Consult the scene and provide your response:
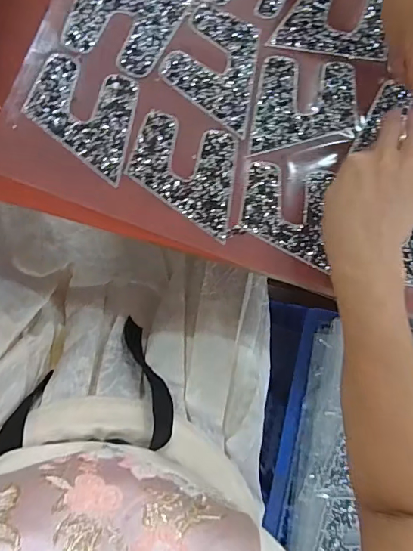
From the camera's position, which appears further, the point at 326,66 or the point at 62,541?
the point at 326,66

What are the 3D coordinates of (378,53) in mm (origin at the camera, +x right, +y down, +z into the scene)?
(169, -226, 410)

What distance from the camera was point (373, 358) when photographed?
36.0 cm

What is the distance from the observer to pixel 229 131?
1.299 feet

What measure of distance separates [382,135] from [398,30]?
9.3 cm

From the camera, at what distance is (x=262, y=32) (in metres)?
0.397

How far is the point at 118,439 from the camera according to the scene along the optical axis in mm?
431

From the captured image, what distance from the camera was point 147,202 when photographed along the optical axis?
387 millimetres

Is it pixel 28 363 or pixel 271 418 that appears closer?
pixel 28 363

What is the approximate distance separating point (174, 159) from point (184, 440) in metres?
0.283

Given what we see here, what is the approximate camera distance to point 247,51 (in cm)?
39.5

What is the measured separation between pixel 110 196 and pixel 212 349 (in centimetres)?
24.8

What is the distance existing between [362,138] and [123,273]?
47.1 cm

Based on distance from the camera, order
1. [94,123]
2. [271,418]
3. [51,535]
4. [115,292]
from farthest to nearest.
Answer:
[271,418] → [115,292] → [94,123] → [51,535]

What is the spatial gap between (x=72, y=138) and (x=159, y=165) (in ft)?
0.278

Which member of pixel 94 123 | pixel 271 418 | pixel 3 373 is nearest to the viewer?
pixel 94 123

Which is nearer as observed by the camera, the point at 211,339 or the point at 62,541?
the point at 62,541

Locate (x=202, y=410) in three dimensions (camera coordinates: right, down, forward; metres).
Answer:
(-0.009, 0.148, 0.517)

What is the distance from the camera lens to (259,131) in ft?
1.314

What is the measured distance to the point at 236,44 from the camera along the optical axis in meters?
0.394

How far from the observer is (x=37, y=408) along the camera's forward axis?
442mm

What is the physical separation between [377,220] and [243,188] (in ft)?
0.395

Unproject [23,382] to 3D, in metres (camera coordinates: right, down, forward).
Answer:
(-0.207, 0.114, 0.478)
